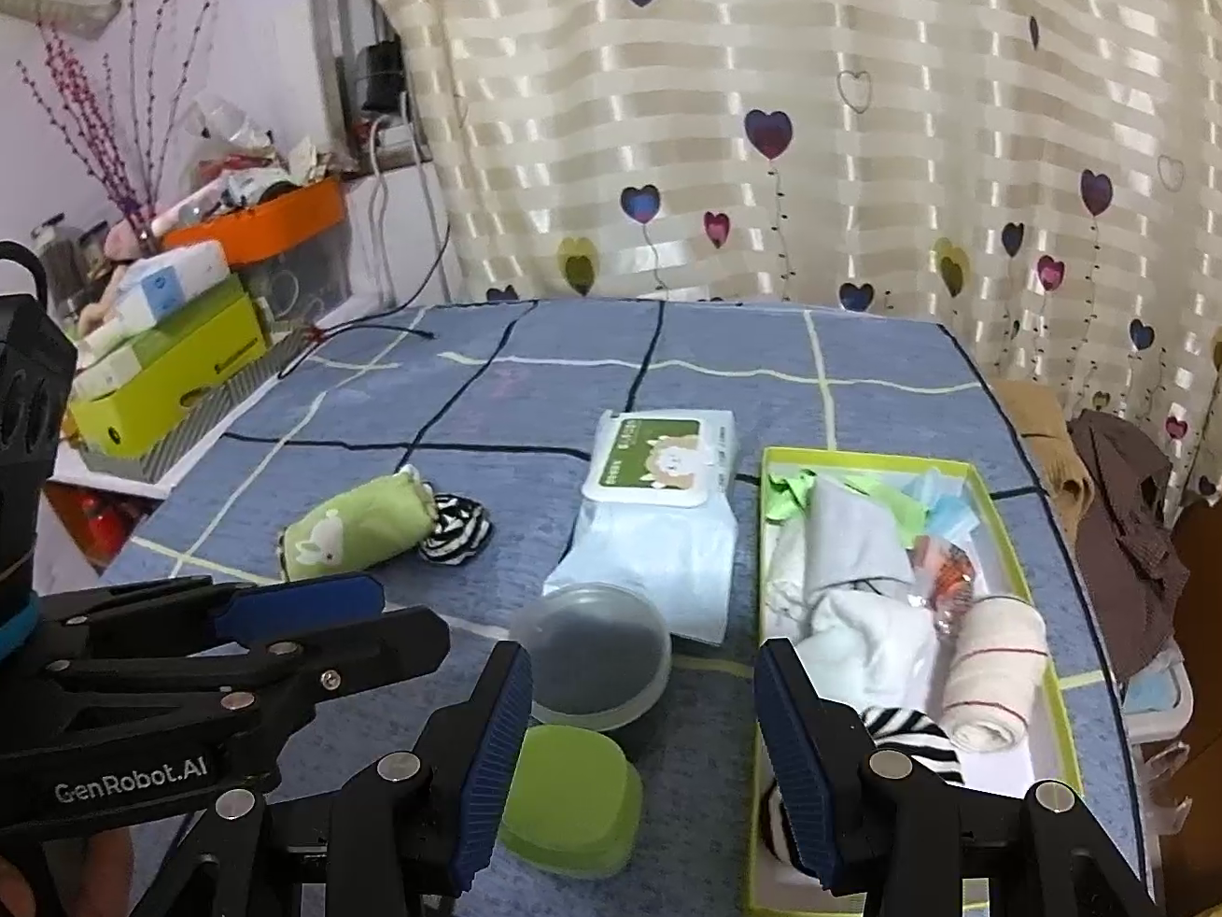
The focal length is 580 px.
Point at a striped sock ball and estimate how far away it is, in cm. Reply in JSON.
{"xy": [456, 530], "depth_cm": 33.8}
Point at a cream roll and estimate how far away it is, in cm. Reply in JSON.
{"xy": [990, 675], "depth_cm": 21.6}
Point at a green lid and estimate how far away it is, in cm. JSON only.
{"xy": [571, 801], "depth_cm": 18.2}
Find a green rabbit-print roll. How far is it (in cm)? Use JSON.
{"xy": [357, 526], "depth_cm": 33.5}
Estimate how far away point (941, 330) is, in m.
0.565
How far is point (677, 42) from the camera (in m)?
0.493
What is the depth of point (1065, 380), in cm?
68.5
